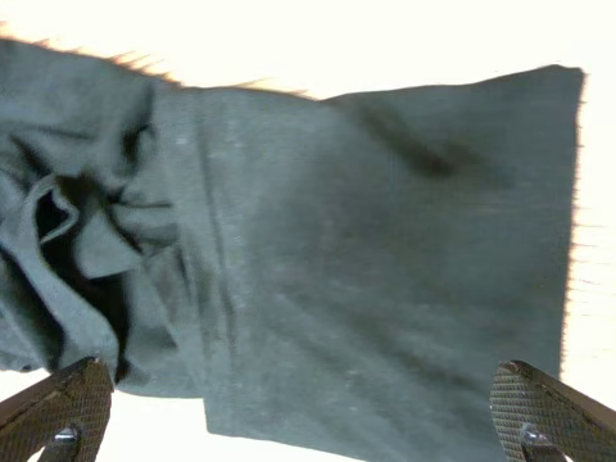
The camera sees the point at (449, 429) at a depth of 23.6 centimetres.
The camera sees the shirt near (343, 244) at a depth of 22.5 centimetres.
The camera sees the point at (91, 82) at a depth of 23.4 centimetres.
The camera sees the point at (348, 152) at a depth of 20.9 centimetres.
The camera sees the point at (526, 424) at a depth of 8.3 centimetres.
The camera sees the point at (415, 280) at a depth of 22.2 centimetres.
